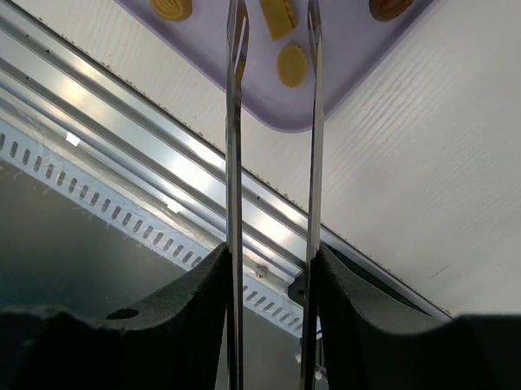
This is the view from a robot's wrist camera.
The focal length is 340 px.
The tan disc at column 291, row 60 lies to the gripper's right.
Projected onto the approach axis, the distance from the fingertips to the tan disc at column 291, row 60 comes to thirteen centimetres.
